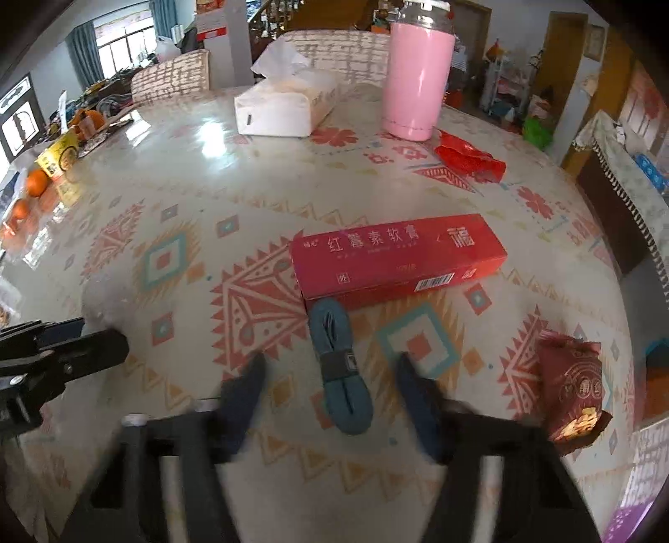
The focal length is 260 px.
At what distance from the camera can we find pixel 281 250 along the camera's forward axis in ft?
0.55

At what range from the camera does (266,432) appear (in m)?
0.11

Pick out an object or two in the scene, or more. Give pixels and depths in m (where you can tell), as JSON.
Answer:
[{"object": "blue band", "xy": [339, 368]}, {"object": "crumpled red wrapper", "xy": [468, 159], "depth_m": 0.216}, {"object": "pink flask", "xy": [418, 75], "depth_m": 0.181}, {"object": "red box", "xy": [397, 255], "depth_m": 0.136}, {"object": "dark red snack packet", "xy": [571, 389]}, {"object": "white tissue pack", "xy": [280, 105], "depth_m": 0.216}]

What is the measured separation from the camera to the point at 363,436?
11.1 centimetres

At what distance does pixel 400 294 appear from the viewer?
0.471 ft

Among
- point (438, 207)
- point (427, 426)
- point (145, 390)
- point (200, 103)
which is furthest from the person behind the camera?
point (200, 103)

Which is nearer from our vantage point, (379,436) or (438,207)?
(379,436)

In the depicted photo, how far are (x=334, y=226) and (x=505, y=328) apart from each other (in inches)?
5.48

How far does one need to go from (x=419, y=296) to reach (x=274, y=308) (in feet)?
0.29

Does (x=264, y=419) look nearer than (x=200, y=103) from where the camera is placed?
Yes

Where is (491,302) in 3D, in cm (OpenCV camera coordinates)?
(10.9, 1.0, 14.9)

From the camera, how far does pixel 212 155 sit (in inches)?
9.48

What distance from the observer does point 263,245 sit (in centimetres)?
17.1

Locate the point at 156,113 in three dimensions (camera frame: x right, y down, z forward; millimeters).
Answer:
(-402, -405, 386)

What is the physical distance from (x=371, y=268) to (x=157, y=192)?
0.23 m

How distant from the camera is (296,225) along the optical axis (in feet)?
0.59

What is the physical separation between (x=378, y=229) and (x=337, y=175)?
0.10 metres

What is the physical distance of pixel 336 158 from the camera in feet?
0.75
